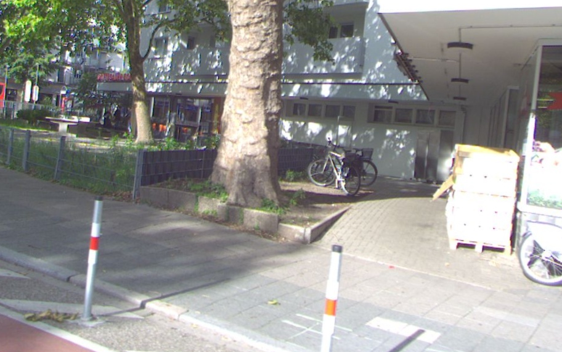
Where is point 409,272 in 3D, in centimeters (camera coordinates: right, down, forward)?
(153, 111, 745)

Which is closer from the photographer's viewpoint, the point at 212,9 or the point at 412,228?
the point at 412,228

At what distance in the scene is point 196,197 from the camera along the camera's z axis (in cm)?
926

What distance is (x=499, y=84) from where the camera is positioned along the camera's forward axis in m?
13.8

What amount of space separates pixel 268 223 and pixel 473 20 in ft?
12.2

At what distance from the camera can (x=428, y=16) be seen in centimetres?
741

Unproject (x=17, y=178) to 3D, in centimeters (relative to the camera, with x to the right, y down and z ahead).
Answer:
(-515, 4, 1170)

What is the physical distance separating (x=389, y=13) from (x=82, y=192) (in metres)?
6.25

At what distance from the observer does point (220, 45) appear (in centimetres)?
3215

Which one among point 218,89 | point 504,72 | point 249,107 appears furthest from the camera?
point 218,89

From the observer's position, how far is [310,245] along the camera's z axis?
27.0 ft

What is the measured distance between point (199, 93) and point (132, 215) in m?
22.9

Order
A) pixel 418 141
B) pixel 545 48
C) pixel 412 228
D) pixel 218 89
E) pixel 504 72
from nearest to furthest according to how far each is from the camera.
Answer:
pixel 545 48 < pixel 412 228 < pixel 504 72 < pixel 418 141 < pixel 218 89

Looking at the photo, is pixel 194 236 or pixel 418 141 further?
pixel 418 141

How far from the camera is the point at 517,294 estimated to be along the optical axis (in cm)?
702

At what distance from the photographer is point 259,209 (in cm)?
892

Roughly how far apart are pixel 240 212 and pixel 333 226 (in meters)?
1.58

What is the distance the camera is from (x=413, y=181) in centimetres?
2125

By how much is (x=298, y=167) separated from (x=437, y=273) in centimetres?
1263

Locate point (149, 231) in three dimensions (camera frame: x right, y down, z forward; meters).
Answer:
(-1.71, 0.68, 7.84)

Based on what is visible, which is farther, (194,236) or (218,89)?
(218,89)

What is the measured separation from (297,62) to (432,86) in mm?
12264

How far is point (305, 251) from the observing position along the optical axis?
7.91 meters
